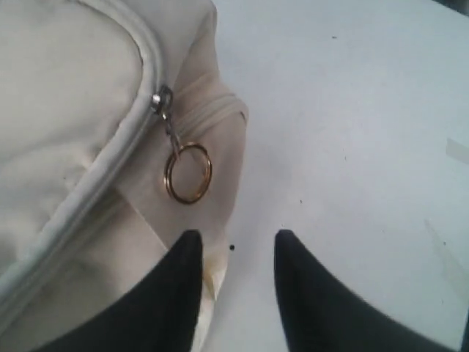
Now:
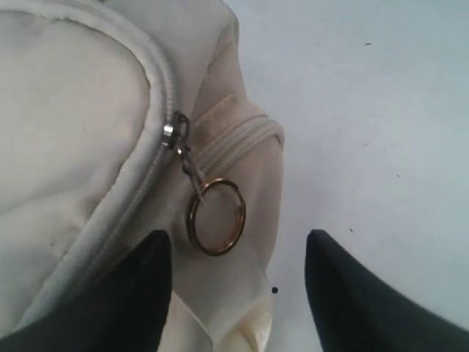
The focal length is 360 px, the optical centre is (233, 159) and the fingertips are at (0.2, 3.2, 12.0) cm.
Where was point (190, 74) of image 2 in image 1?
[175, 55]
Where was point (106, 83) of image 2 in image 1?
[107, 59]
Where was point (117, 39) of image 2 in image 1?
[118, 22]
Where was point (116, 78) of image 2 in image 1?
[116, 55]
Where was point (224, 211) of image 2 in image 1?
[194, 169]
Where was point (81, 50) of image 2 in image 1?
[88, 31]
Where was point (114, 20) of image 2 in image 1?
[117, 6]
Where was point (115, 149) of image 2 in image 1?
[114, 110]
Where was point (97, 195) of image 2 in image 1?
[99, 143]
